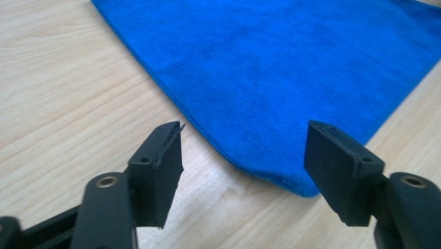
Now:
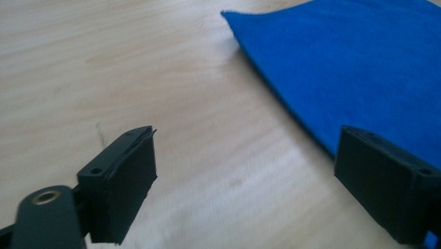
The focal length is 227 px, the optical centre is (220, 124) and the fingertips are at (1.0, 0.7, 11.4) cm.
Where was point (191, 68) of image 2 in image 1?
[52, 32]
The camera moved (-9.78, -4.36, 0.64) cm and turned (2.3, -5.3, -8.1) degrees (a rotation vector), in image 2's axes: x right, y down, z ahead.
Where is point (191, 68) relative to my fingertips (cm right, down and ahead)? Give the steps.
In image 1: (52, 32)
Lens distortion: small
With the camera's turn undone = (52, 32) rotated by (-2.3, 5.3, 8.1) degrees = (97, 28)
Disparity in x = 97 - 191 = -94 px
Pixels from centre = 97 - 220 = -123 px
Depth = (focal length × move right - pixels from centre × move ahead) / disparity = (227 × (-9.78) - (-123) × 0.64) / (-94) = (-2220.06 - (-78.72)) / (-94) = -2141.34 / (-94) = 22.8 cm
Right of the camera = (x - centre x) × depth / focal length = (191 - 220) × 22.8 / 227 = -2.9 cm
Down from the camera = (y - centre y) × depth / focal length = (68 - 124) × 22.8 / 227 = -5.6 cm
Offset = (right, down, depth) - fingertips = (-2.9, -5.6, 22.8) - (1.0, 0.7, 11.4) = (-3.9, -6.3, 11.4) cm
Would closing now pinch that exact spot? no
